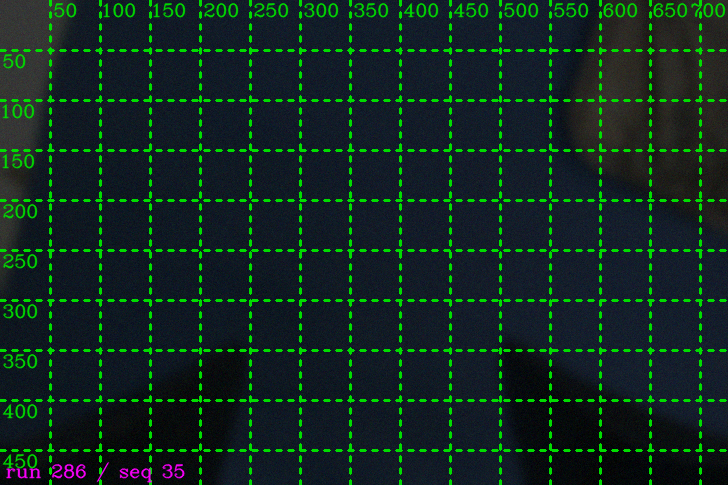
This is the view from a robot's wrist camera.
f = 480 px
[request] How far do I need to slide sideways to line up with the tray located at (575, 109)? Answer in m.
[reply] 0.119 m to the right.
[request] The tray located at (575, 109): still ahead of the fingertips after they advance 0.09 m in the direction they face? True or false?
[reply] True.
